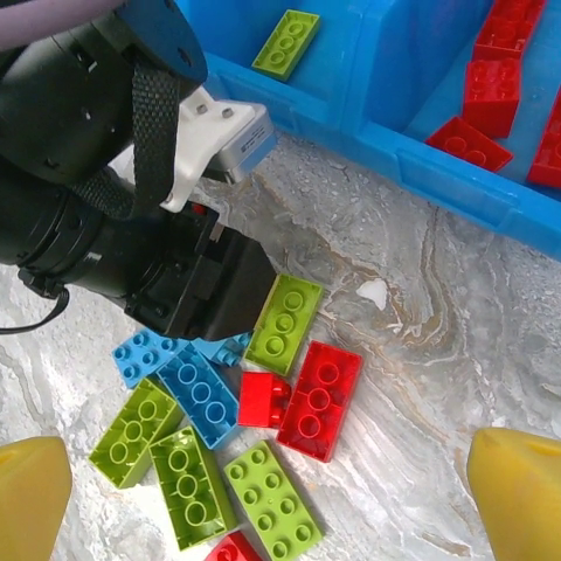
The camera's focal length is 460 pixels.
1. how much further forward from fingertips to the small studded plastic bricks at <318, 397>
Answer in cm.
14.7
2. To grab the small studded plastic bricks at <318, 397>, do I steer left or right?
right
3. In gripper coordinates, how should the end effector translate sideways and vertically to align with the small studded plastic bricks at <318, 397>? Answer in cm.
3.2 right and 10.7 down
